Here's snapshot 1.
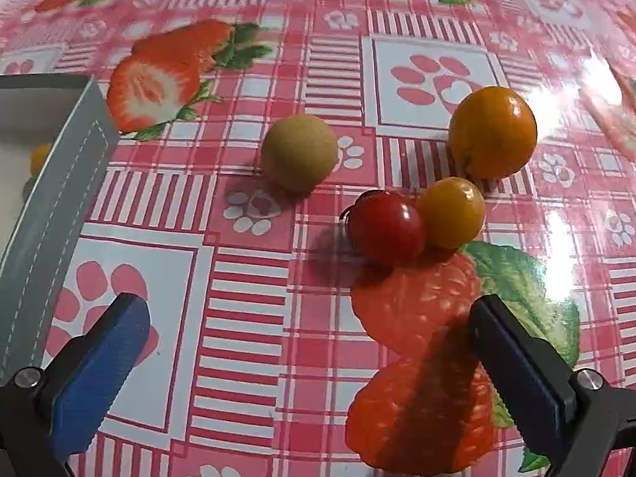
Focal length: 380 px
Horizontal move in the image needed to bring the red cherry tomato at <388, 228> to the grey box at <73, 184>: left.
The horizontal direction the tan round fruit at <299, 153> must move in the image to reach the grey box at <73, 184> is left.
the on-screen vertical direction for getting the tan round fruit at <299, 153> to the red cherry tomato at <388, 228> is down
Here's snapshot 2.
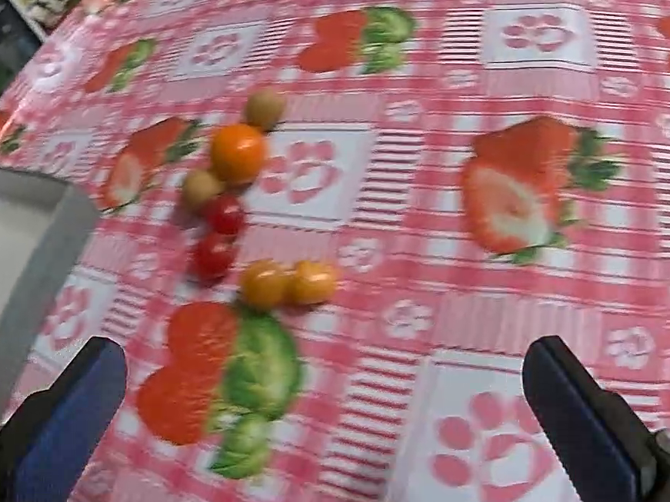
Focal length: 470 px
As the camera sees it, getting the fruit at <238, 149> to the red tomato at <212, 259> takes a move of 9 millimetres left, 59 millimetres down and 23 millimetres back.
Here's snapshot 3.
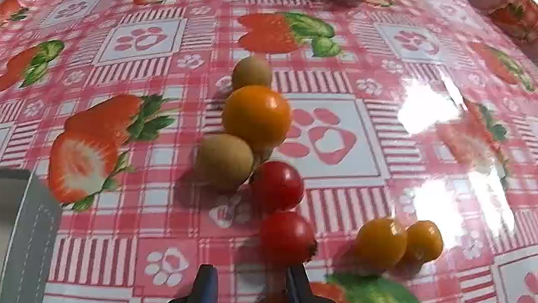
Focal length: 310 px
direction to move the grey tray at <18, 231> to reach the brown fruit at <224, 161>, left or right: right
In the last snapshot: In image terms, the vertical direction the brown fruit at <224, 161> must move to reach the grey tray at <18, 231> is down.
